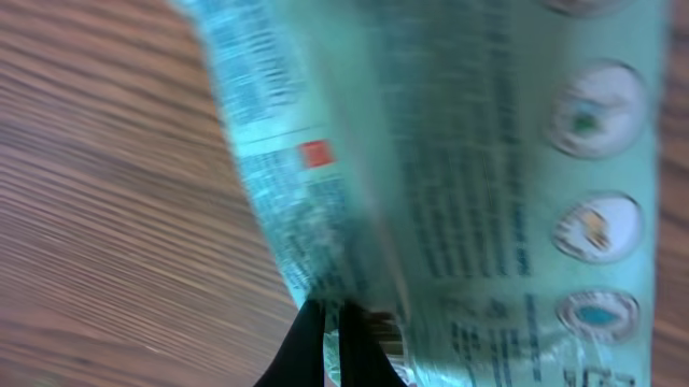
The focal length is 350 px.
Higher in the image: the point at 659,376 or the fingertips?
the fingertips

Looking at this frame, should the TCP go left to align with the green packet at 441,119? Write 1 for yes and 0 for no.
0

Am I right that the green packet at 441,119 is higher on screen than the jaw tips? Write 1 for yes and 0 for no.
1

